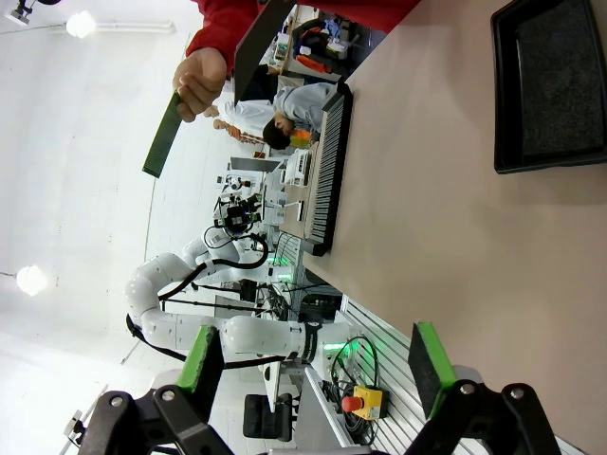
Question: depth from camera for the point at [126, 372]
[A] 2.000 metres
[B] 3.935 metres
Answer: [B] 3.935 metres

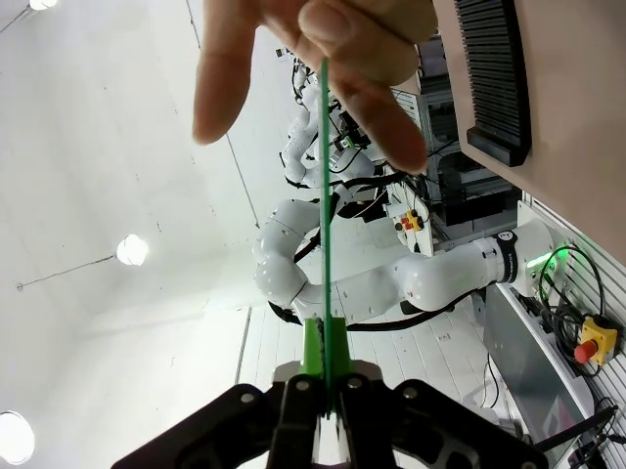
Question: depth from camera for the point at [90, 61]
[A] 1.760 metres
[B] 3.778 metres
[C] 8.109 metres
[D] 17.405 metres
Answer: [B] 3.778 metres

